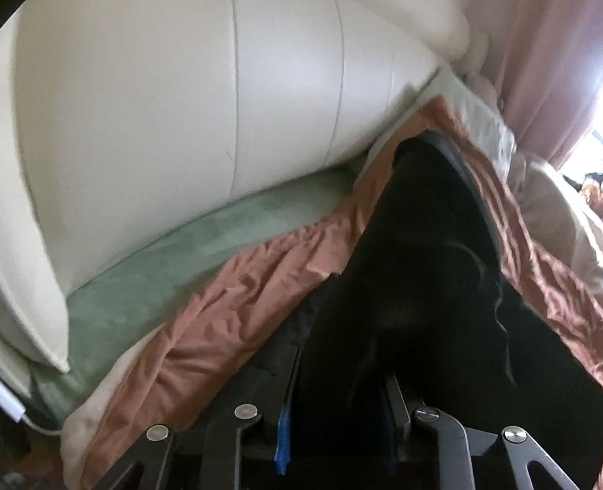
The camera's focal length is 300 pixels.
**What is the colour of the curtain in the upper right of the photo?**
Pink

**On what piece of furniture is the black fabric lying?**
On the bed

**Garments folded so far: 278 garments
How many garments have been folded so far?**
278 garments

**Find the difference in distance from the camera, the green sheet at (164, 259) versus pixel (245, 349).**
About 5.7 centimetres.

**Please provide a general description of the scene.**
The photo shows a bed with rumpled covers and a padded backrest, with a large piece of dark fabric in the foreground. Parts of a gripper are visible along the bottom edge. A curtain and a bright window appear at the right.

